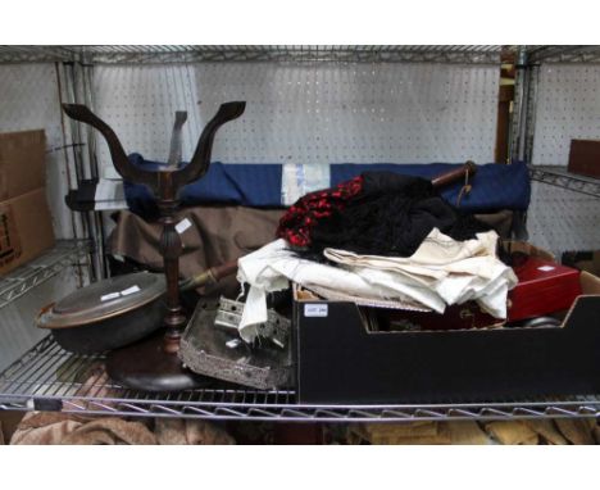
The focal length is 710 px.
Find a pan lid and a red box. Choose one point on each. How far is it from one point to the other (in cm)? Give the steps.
Pan lid: at (103, 300), depth ≈ 158.4 cm
Red box: at (542, 289), depth ≈ 151.3 cm
Gap in the image plane ≈ 95.1 cm
Depth gap = 158.4 - 151.3 = 7.1 cm
Total distance = √(gap in the image plane² + depth gap²) = √(95.1² + 7.1²) = 95.4 cm
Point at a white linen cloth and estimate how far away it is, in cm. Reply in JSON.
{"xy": [383, 275], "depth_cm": 143.6}
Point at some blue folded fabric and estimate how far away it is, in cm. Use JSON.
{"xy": [271, 184], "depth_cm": 187.0}
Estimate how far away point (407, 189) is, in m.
1.688
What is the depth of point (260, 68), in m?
1.967
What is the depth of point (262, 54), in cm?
195.1
